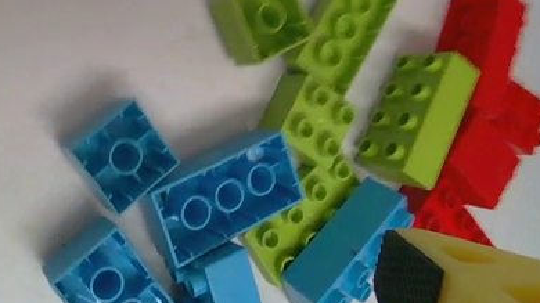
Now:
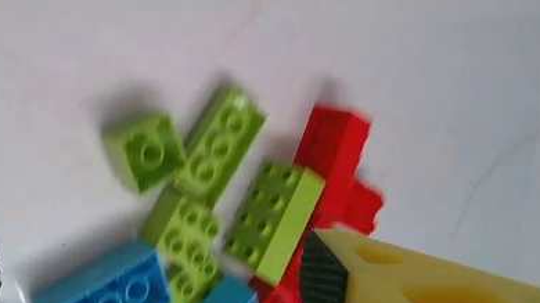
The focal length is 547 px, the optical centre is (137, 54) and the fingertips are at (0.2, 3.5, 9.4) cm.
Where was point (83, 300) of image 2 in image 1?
[199, 185]
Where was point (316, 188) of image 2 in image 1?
[469, 77]
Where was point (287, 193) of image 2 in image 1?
[432, 80]
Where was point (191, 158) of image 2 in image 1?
[313, 37]
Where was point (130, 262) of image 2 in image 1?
[252, 143]
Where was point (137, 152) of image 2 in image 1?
[254, 11]
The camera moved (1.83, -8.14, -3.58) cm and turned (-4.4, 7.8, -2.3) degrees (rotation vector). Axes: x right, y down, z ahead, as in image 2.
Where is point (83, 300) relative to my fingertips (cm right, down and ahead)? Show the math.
In image 1: (199, 185)
Lens distortion: small
Corrected for the turn = (199, 185) rotated by (4.4, -7.8, 2.3) degrees = (120, 142)
Parallax in y = 142 - 300 = -158 px
Pixels from centre = 142 - 54 = 88 px
Depth = (focal length * move down - pixels from centre * move ahead) / parallax = (547 * (-8.14) - 88 * (-3.58)) / (-158) = (-4452.58 - (-315.04)) / (-158) = -4137.54 / (-158) = 26.2 cm
Right of the camera = (x - centre x) * depth / focal length = (83 - 137) * 26.2 / 547 = -2.6 cm
Down from the camera = (y - centre y) * depth / focal length = (300 - 54) * 26.2 / 547 = 11.8 cm
From the fingertips = (right, down, depth) - fingertips = (-2.6, 11.8, 26.2) - (0.2, 3.5, 9.4) = (-2.8, 8.3, 16.8) cm
Is that point where the fingertips would close? no
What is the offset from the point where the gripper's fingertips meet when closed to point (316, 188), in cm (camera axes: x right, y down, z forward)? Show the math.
In image 1: (469, 77)
Lens distortion: small
Corrected for the turn = (469, 77) rotated by (4.4, -7.8, 2.3) degrees = (374, 46)
Parallax in y = 46 - 188 = -142 px
Pixels from centre = 46 - 54 = -8 px
Depth = (focal length * move down - pixels from centre * move ahead) / parallax = (547 * (-8.14) - (-8) * (-3.58)) / (-142) = (-4452.58 - 28.64) / (-142) = -4481.22 / (-142) = 31.6 cm
Right of the camera = (x - centre x) * depth / focal length = (316 - 137) * 31.6 / 547 = 10.3 cm
Down from the camera = (y - centre y) * depth / focal length = (188 - 54) * 31.6 / 547 = 7.7 cm
From the fingertips = (right, down, depth) - fingertips = (10.3, 7.7, 31.6) - (0.2, 3.5, 9.4) = (10.1, 4.2, 22.2) cm
Is that point where the fingertips would close? no
